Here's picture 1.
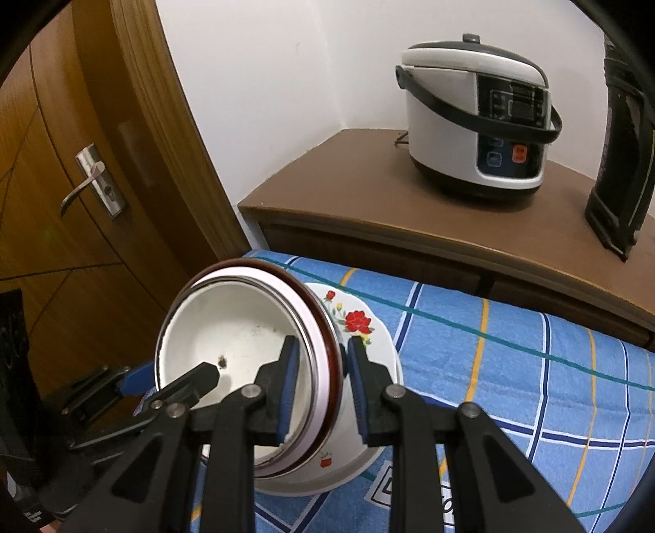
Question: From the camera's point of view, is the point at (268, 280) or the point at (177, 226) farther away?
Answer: The point at (177, 226).

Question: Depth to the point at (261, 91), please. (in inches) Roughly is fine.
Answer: 13 inches.

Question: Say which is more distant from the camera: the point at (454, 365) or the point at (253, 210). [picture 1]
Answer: The point at (253, 210).

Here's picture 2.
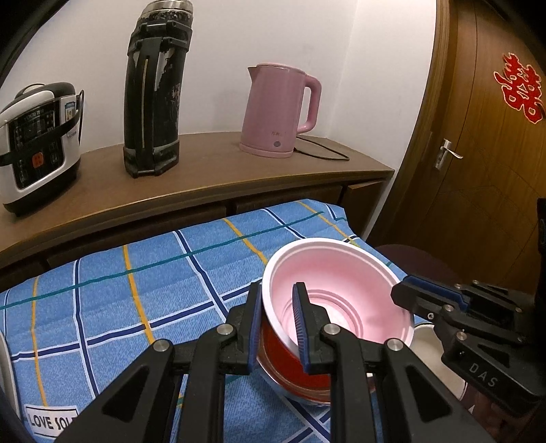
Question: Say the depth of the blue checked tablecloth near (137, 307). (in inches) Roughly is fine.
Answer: 7 inches.

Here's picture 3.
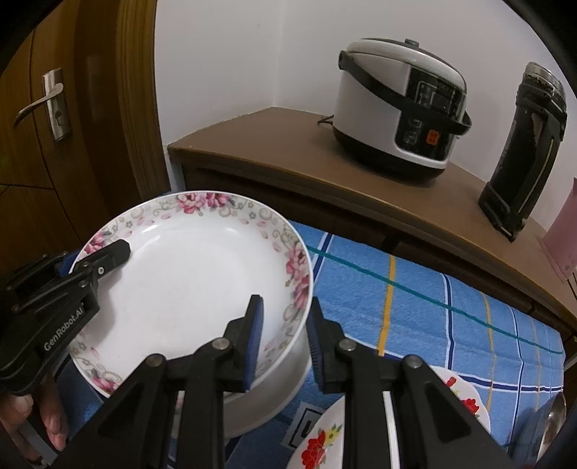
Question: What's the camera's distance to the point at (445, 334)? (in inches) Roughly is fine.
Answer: 6 inches.

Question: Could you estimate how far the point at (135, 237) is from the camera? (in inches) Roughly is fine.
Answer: 6 inches.

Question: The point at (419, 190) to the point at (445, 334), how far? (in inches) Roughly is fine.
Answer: 8 inches.

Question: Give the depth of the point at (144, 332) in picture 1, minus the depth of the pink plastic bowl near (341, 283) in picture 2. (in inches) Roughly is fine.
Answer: 11 inches.

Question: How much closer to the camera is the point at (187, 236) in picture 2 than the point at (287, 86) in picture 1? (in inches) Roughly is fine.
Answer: 4 inches.

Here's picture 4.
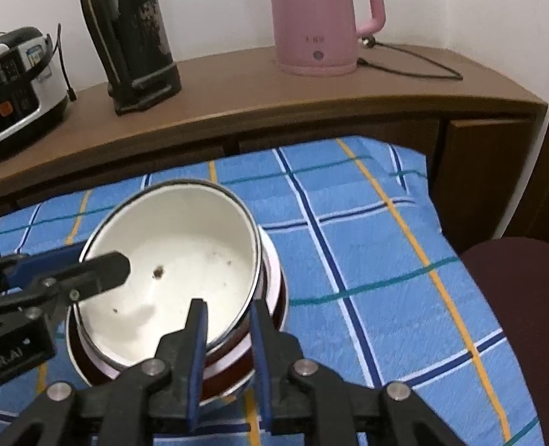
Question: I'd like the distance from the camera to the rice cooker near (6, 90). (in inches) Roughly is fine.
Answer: 12 inches.

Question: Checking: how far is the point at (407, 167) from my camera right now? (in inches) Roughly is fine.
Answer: 14 inches.

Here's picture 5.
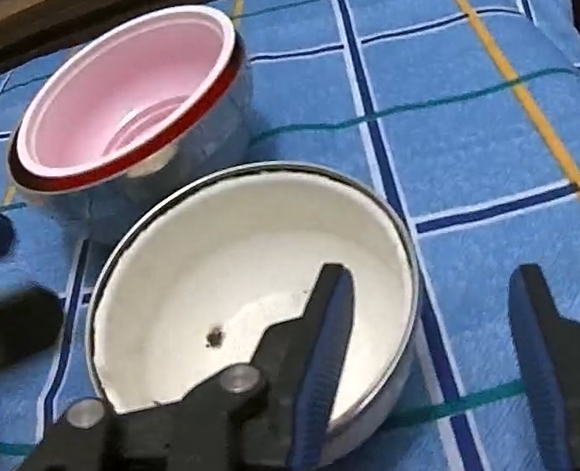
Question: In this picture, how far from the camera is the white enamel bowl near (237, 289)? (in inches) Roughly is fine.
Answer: 8 inches.

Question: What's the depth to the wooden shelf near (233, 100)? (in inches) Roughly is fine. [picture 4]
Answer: 15 inches.

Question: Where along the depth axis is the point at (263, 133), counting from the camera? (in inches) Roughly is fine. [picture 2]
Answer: 17 inches.

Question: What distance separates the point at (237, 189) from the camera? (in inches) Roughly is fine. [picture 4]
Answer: 12 inches.

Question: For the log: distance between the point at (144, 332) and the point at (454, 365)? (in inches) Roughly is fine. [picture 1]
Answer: 23 inches.

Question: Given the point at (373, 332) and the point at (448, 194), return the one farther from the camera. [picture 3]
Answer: The point at (448, 194).

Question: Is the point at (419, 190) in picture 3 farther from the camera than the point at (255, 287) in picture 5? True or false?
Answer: True.

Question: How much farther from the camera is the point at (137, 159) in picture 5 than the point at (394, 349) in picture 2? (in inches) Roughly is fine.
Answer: 5 inches.

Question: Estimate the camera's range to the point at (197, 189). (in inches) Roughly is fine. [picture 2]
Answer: 12 inches.

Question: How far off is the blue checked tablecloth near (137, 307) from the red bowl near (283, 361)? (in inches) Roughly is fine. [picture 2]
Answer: 6 inches.

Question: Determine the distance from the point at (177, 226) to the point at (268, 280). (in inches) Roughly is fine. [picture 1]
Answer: 13 inches.

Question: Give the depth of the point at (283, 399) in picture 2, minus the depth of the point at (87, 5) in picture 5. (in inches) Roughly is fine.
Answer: -12 inches.

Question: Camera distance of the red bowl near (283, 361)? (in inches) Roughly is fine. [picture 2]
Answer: 4 inches.

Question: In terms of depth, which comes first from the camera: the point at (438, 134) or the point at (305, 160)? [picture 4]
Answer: The point at (305, 160).

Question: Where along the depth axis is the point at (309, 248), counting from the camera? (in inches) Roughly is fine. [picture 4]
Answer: 10 inches.

